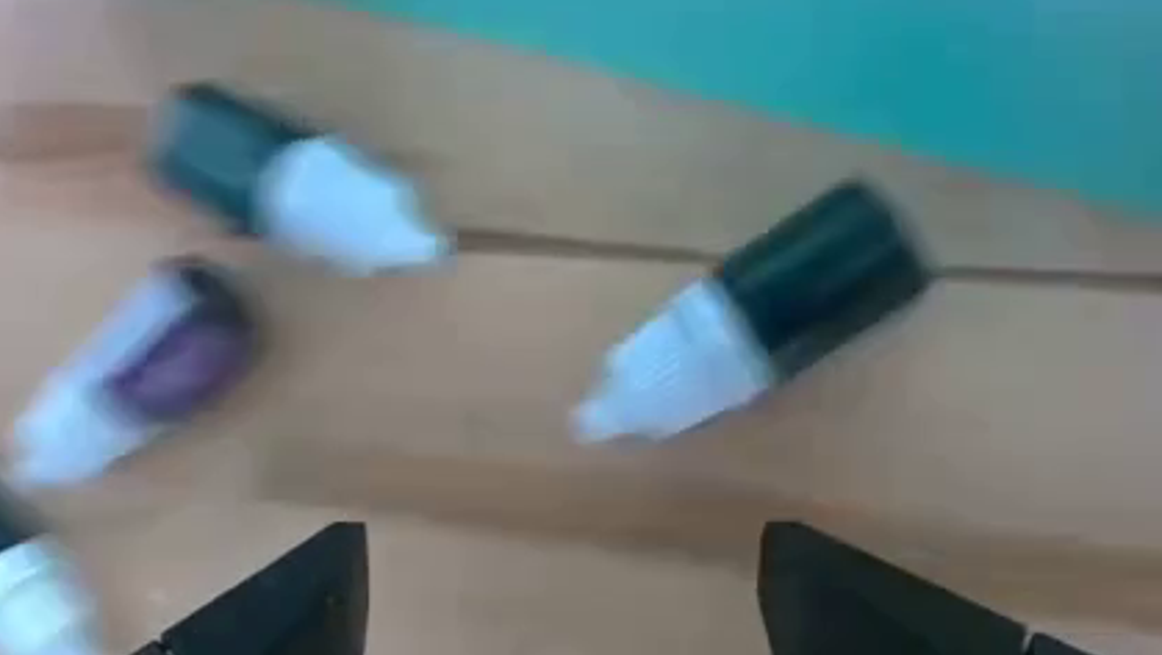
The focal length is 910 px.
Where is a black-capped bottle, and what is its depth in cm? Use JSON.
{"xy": [758, 309], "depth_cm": 11.8}
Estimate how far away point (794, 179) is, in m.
0.13
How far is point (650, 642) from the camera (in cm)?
13.4
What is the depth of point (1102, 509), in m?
0.12
